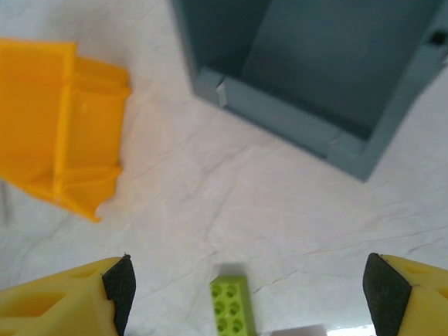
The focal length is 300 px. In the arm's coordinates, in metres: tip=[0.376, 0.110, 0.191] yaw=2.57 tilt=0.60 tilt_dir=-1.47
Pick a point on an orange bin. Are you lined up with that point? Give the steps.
Orange bin: pixel (62, 125)
Spot straight below the gripper: (330, 198)
Offset right in the picture ≈ -0.224 m
Offset up in the picture ≈ 0.067 m
Picture right, in the arm's axes = (cos(yaw), sin(yaw)) = (cos(2.57), sin(2.57)) = (-0.841, 0.541)
Picture up, in the arm's axes = (-sin(yaw), cos(yaw)) = (-0.541, -0.841)
Move = offset right × picture right + offset up × picture up = -0.224 × (-0.841, 0.541) + 0.067 × (-0.541, -0.841) = (0.152, -0.178) m
Goal = tip + move = (0.376, 0.110) + (0.152, -0.178) = (0.528, -0.068) m
Distance to move = √(0.152² + (-0.178)²) = 0.234 m
Lined up (within 0.02 m)? 0.234 ≥ 0.02, so no
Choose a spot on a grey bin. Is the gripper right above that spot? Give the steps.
Grey bin: pixel (324, 49)
Spot straight below the gripper: (330, 198)
Offset right in the picture ≈ -0.002 m
Offset up in the picture ≈ 0.125 m
Picture right, in the arm's axes = (cos(yaw), sin(yaw)) = (cos(2.57), sin(2.57)) = (-0.841, 0.541)
Picture up, in the arm's axes = (-sin(yaw), cos(yaw)) = (-0.541, -0.841)
Move = offset right × picture right + offset up × picture up = -0.002 × (-0.841, 0.541) + 0.125 × (-0.541, -0.841) = (-0.066, -0.106) m
Goal = tip + move = (0.376, 0.110) + (-0.066, -0.106) = (0.310, 0.004) m
Distance to move = √((-0.066)² + (-0.106)²) = 0.125 m
Lined up (within 0.02 m)? 0.125 ≥ 0.02, so no
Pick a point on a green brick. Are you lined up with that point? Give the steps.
Green brick: pixel (232, 311)
Spot straight below the gripper: (330, 198)
Offset right in the picture ≈ -0.086 m
Offset up in the picture ≈ -0.106 m
Picture right, in the arm's axes = (cos(yaw), sin(yaw)) = (cos(2.57), sin(2.57)) = (-0.841, 0.541)
Picture up, in the arm's axes = (-sin(yaw), cos(yaw)) = (-0.541, -0.841)
Move = offset right × picture right + offset up × picture up = -0.086 × (-0.841, 0.541) + (-0.106) × (-0.541, -0.841) = (0.130, 0.043) m
Goal = tip + move = (0.376, 0.110) + (0.130, 0.043) = (0.506, 0.153) m
Distance to move = √(0.130² + 0.043²) = 0.137 m
Lined up (within 0.02 m)? 0.137 ≥ 0.02, so no
